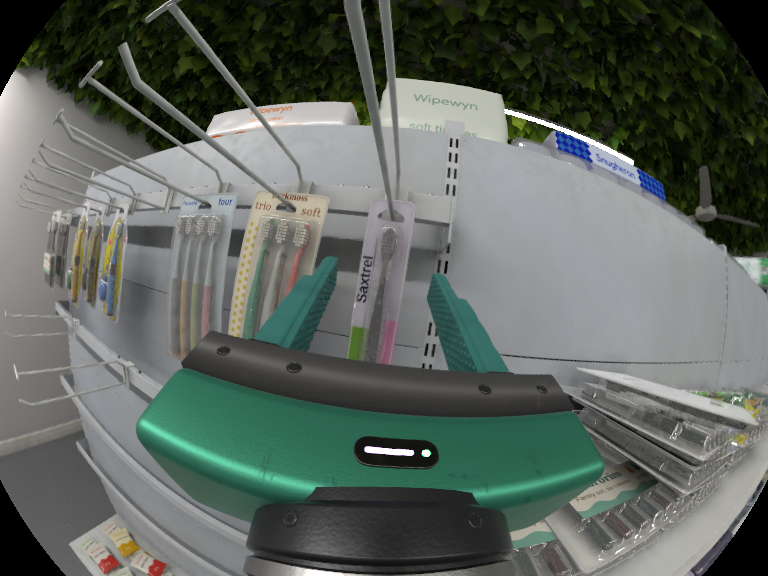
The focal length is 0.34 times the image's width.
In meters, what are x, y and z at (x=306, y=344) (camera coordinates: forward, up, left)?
(0.125, -0.029, 0.039)

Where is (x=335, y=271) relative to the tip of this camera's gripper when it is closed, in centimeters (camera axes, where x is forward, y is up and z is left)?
(-1.2, 0.5, 3.7)

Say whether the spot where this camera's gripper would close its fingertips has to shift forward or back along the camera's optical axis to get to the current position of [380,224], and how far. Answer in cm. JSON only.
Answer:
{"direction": "forward", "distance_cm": 3.1}

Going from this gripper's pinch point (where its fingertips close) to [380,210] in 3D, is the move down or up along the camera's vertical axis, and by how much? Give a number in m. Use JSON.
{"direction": "up", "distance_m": 0.066}

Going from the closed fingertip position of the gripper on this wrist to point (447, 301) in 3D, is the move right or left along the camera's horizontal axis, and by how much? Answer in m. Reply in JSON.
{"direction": "right", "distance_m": 0.040}

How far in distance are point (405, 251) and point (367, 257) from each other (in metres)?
0.04

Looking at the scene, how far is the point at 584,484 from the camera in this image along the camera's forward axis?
0.133ft

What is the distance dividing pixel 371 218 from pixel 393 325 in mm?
103

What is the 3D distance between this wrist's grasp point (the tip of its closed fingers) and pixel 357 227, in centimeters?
14.8

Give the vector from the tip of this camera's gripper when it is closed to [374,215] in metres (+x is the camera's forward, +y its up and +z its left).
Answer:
(0.031, 0.062, 0.009)

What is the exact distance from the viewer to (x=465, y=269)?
0.32 metres

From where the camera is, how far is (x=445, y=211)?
25.8 centimetres

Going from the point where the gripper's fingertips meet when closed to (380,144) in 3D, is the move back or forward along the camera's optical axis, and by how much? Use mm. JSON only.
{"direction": "back", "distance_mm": 87}

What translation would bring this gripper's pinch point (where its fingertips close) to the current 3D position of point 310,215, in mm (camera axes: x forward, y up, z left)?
(36, 65, 73)

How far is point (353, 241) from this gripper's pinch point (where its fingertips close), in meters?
0.14

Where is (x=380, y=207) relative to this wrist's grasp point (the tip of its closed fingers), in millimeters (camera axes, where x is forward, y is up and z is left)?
(31, 69, 3)

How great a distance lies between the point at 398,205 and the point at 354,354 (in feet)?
0.49

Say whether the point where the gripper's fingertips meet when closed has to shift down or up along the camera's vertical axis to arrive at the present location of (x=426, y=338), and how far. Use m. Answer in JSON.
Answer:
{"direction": "down", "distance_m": 0.071}

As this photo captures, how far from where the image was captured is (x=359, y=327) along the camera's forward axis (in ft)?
0.79

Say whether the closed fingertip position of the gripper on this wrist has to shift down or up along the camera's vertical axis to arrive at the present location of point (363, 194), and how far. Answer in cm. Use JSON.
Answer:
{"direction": "up", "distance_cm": 9.4}
